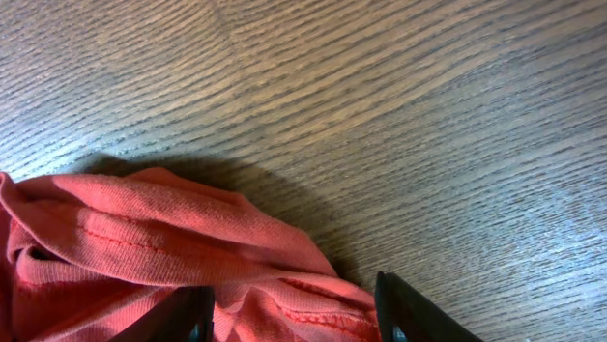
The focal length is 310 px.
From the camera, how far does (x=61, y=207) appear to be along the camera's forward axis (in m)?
0.093

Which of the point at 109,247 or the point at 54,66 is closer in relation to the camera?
the point at 109,247

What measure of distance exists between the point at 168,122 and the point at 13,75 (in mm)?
59

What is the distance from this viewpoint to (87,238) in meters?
0.088

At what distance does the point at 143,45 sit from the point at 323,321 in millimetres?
112

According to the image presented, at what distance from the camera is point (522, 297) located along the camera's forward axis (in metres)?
0.109

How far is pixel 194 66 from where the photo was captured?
0.347 ft

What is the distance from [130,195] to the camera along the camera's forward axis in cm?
9.0

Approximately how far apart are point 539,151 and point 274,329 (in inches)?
4.21

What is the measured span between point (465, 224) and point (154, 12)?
12.8 cm

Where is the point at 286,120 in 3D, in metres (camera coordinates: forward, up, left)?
(0.106, 0.017, 0.006)

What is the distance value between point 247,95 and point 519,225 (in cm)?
10.2

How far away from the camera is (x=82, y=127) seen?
0.366ft

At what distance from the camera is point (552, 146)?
10.2 cm

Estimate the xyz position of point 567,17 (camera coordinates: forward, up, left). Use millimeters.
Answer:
(96, 47, -82)

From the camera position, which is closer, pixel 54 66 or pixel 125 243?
pixel 125 243

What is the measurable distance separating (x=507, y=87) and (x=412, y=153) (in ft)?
0.119

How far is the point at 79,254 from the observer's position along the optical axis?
0.281 feet

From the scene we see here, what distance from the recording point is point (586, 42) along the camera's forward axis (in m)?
0.097

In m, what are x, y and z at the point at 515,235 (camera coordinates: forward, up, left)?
(0.106, -0.022, -0.072)
